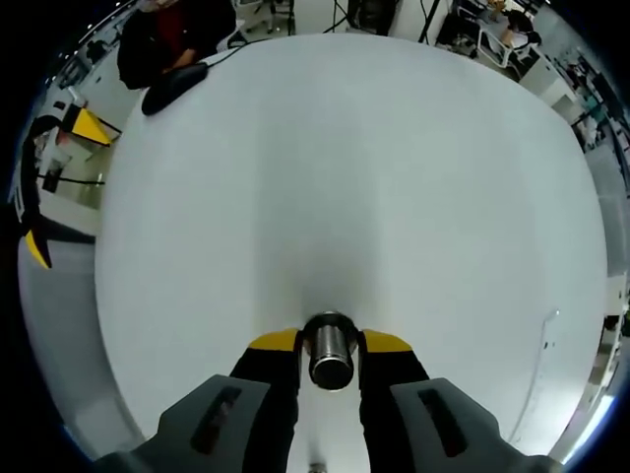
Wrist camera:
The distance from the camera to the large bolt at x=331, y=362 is 75 millimetres.
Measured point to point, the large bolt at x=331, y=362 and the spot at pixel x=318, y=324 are 54 millimetres apart.
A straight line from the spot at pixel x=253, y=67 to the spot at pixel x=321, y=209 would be 210 millimetres long.
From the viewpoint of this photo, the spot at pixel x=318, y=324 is 128 millimetres away.
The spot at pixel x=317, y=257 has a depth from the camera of 144 millimetres.
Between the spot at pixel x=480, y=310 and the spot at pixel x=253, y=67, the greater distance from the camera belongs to the spot at pixel x=253, y=67.
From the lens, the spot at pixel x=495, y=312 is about 134 millimetres away.
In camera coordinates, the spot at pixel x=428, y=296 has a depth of 139 millimetres.
